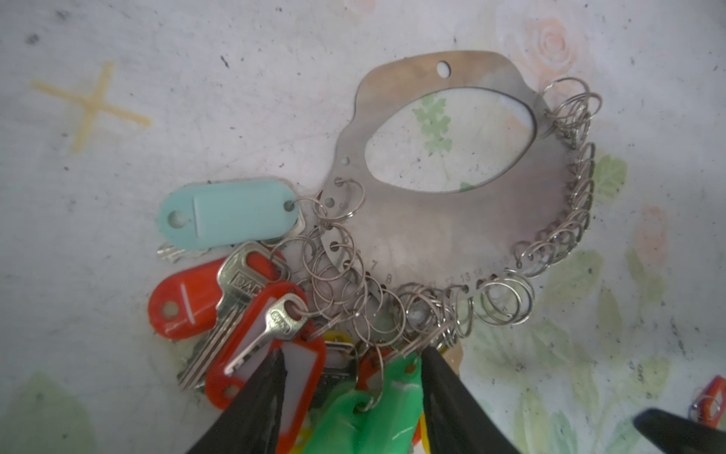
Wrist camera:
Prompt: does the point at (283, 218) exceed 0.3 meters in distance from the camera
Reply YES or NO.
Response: NO

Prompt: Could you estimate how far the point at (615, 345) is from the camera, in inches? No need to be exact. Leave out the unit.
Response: 7

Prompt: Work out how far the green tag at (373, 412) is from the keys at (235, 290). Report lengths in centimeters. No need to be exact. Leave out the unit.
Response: 7

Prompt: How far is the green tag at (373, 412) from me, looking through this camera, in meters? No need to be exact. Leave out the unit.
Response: 0.10

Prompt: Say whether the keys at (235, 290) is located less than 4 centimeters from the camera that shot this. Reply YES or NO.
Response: NO

